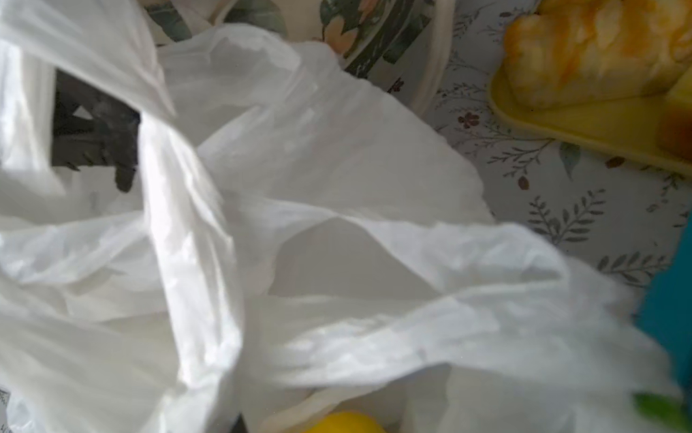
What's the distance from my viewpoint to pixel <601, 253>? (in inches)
Approx. 12.8in

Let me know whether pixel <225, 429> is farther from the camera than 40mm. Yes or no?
Yes

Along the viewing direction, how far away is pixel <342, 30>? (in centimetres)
Approx. 25.5cm

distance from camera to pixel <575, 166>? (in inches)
Approx. 13.9in

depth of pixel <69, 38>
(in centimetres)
Approx. 5.8cm

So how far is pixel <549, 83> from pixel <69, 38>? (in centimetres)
Approx. 34.3cm

